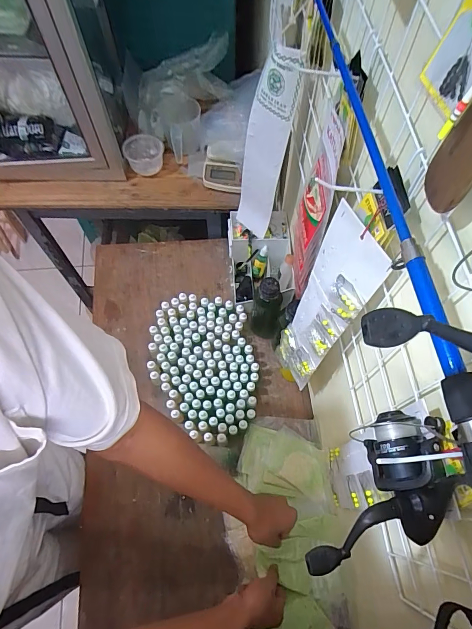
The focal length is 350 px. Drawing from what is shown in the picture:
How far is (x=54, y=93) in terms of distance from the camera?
935 mm

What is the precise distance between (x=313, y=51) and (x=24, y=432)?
0.598 m

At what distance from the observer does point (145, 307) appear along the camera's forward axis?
0.873m

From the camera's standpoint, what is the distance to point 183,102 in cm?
101.2

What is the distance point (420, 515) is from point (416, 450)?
0.168 feet

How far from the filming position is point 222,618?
0.445 metres

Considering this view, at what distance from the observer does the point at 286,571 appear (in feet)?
1.951

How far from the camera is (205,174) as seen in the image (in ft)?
3.169

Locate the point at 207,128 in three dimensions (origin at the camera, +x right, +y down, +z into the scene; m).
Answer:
(-0.064, -0.461, 0.999)

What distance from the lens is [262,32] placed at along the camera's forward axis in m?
0.822

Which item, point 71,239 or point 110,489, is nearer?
point 110,489

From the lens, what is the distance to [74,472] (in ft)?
2.263

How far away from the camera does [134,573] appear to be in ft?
2.070

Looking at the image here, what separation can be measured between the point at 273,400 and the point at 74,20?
903 millimetres

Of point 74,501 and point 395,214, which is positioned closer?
point 395,214

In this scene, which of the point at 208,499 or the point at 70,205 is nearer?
the point at 208,499

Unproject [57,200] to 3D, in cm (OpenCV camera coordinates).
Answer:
(-42.5, -26.0, 94.7)

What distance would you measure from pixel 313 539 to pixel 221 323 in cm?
49.3

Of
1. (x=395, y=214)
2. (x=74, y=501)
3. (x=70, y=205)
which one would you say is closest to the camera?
(x=395, y=214)

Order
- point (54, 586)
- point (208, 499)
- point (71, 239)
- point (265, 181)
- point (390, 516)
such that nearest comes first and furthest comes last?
point (390, 516) < point (208, 499) < point (54, 586) < point (265, 181) < point (71, 239)

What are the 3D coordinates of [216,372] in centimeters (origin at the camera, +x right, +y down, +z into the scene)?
(-3.9, 13.7, 77.6)

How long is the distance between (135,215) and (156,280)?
182 mm

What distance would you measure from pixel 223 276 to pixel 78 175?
1.390 feet
